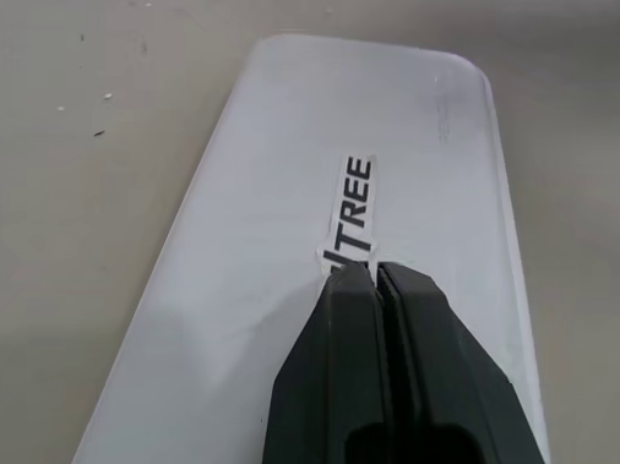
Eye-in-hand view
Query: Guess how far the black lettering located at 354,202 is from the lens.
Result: It's about 124 mm away.
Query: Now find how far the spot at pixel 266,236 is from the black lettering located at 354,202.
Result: About 24 mm apart.
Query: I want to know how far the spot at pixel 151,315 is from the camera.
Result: Its depth is about 106 mm.
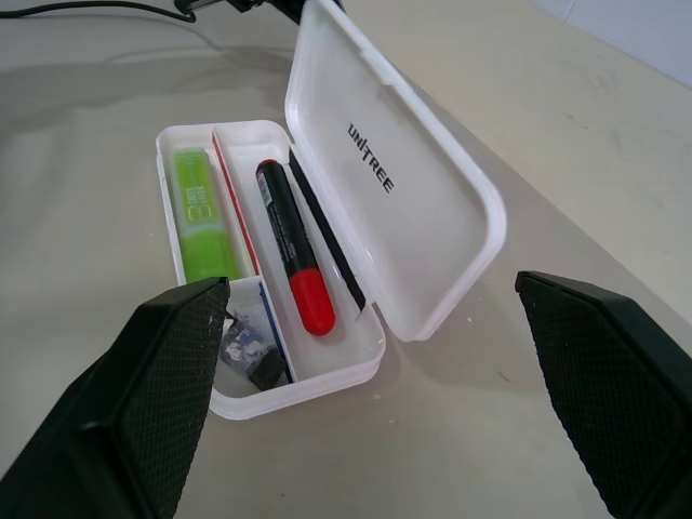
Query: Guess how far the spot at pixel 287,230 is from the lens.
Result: It's about 251 mm away.
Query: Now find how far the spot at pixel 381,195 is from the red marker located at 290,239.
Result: About 59 mm apart.
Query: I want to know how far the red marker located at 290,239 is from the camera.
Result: Its depth is about 247 mm.
